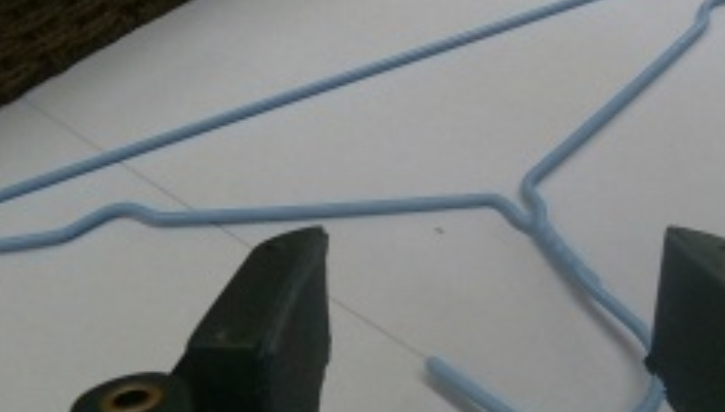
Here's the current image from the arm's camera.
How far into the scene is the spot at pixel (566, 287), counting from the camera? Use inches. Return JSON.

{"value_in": 8.0}

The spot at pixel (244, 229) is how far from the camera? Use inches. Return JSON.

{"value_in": 9.8}

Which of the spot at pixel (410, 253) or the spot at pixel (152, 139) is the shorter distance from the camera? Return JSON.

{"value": "spot at pixel (410, 253)"}

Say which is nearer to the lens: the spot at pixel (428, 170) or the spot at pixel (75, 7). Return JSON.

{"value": "spot at pixel (428, 170)"}

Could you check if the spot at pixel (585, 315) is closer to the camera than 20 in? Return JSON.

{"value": true}

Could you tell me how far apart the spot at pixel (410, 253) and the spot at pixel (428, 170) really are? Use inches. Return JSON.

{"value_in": 1.6}

